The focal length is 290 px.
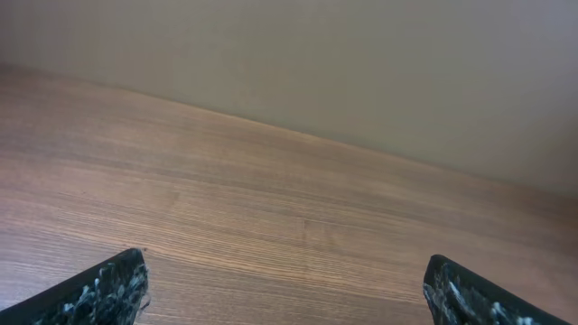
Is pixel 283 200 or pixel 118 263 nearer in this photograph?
pixel 118 263

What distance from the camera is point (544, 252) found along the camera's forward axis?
472 mm

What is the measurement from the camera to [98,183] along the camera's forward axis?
346 mm

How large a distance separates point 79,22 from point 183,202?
0.433 metres

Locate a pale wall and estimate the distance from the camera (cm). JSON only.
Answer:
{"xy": [362, 63], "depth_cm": 56.8}

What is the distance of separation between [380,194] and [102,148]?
16.98 inches

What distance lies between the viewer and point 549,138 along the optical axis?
64.8cm

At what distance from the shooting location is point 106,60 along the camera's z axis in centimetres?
56.3

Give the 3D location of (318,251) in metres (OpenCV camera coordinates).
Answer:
(0.034, 0.104, 0.344)

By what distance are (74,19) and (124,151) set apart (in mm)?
312

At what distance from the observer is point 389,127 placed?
637 mm

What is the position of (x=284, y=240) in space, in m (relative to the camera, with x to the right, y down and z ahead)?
(-0.007, 0.091, 0.346)

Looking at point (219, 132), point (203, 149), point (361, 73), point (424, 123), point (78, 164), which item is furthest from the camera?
point (424, 123)

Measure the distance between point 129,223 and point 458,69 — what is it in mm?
619

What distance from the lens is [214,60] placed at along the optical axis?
565 millimetres

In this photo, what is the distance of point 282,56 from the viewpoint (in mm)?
561

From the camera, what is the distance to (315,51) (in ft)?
1.825

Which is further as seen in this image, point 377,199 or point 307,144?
point 307,144
